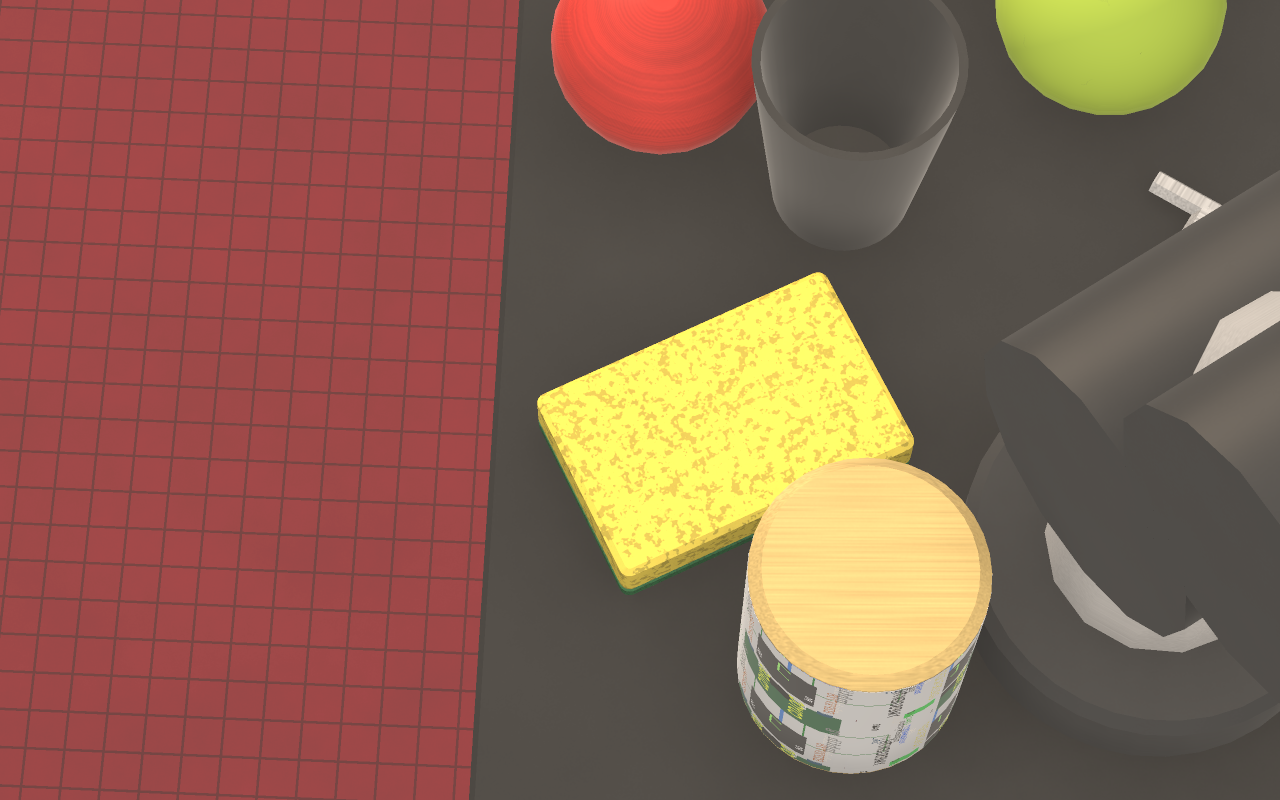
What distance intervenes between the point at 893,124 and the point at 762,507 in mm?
150

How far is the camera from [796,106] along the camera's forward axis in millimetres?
1127

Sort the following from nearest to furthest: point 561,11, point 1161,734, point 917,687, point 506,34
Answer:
point 917,687 < point 1161,734 < point 561,11 < point 506,34

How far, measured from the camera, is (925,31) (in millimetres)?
1078

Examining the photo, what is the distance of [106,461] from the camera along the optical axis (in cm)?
177.8

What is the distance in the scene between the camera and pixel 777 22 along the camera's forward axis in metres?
1.067

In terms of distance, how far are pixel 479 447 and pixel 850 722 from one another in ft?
2.593

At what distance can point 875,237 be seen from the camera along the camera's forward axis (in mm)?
1132

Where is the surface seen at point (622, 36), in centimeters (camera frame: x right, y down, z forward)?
(-0.6, -12.2, 109.3)

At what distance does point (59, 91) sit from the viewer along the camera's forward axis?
185.5cm

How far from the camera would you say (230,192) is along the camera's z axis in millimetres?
1833

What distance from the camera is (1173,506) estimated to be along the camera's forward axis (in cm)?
86.5

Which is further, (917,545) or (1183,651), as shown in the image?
(1183,651)

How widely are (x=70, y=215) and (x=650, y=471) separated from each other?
0.820 m

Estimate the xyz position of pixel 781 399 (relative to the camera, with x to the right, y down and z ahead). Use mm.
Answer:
(47, 0, 1094)

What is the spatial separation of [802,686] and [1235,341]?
18.7cm

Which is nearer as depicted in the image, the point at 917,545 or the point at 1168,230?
the point at 917,545

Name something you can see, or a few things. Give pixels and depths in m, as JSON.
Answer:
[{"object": "sponge", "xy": [717, 428], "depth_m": 1.090}, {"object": "cup", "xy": [854, 105], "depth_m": 1.139}]
